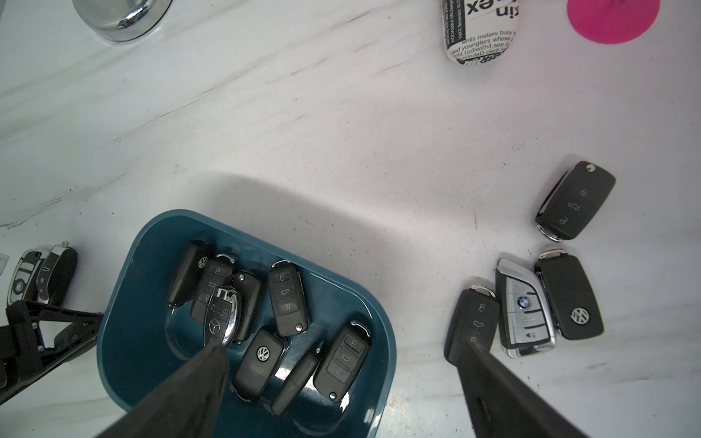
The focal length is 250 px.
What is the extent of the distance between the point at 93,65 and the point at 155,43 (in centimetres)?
9.9

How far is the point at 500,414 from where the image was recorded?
0.076 metres

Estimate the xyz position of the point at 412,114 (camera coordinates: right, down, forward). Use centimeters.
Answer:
(7.4, -10.3, 26.2)

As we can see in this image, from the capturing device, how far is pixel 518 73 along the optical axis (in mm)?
250

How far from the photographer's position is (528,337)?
0.209 metres

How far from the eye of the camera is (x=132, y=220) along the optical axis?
11.73 inches

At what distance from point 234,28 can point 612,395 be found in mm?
526

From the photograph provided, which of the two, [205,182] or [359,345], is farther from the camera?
[205,182]

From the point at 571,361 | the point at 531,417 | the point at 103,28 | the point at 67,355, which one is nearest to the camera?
the point at 531,417

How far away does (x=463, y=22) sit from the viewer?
23.1cm

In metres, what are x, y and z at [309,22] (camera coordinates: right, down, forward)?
(-0.041, -0.220, 0.296)

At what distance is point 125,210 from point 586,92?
20.46 inches

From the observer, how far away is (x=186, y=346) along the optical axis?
0.860 feet

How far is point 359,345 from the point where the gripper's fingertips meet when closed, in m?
0.138

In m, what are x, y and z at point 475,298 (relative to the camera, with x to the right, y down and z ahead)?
(0.118, 0.066, 0.218)

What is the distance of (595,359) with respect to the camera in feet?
0.694

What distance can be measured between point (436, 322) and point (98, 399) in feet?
1.247

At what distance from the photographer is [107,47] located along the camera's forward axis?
0.339 m

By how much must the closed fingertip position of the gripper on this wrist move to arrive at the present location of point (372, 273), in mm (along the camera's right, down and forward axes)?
(29, 1, 153)

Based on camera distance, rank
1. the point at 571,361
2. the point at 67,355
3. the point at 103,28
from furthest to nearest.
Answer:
the point at 103,28 > the point at 67,355 > the point at 571,361

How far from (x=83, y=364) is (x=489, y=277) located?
45.3cm

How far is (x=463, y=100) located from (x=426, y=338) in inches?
8.95

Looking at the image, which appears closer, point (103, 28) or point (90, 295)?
point (90, 295)

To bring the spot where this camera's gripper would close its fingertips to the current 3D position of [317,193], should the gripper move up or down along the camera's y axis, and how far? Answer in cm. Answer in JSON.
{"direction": "up", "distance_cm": 7.6}

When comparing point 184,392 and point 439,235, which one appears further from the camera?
point 439,235

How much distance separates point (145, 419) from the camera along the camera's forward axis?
0.061 m

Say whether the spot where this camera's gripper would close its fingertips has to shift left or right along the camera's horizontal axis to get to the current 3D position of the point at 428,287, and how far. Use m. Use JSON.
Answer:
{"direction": "right", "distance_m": 0.082}
